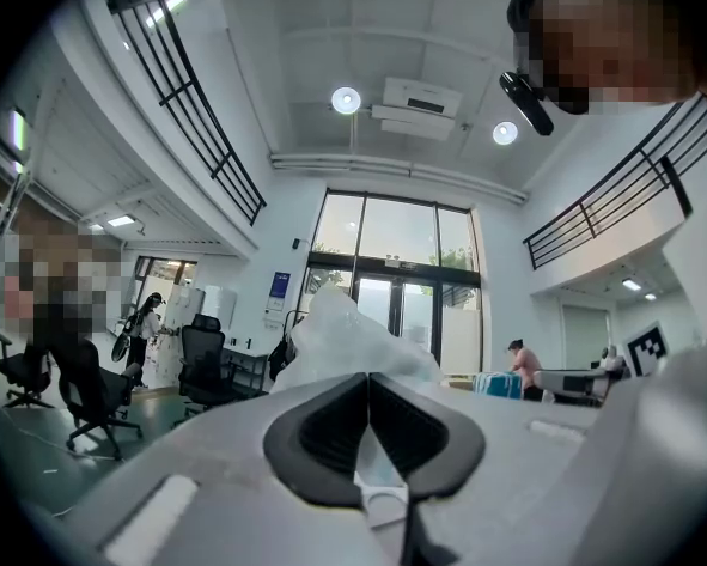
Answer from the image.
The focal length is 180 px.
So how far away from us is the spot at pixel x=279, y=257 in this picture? 298.9 centimetres
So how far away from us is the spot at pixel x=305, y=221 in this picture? 320.7 centimetres
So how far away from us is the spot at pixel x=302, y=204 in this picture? 332.6 centimetres
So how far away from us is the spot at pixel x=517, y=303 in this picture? 261.4 centimetres
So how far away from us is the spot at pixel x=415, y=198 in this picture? 359.8 centimetres
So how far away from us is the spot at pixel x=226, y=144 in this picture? 193.0 centimetres
